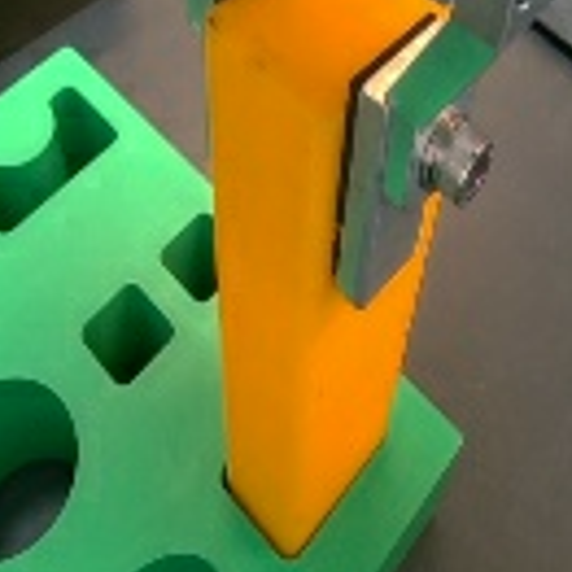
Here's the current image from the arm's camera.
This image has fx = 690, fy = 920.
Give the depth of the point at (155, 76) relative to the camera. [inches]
Around 15.7in.
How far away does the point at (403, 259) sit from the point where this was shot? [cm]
Around 14.4cm.
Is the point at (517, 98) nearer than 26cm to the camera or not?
No.
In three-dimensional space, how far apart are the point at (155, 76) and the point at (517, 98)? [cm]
Around 20.9cm.
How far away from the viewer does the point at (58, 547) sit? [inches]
Around 8.5in.
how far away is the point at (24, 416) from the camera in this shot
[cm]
Around 25.9cm.
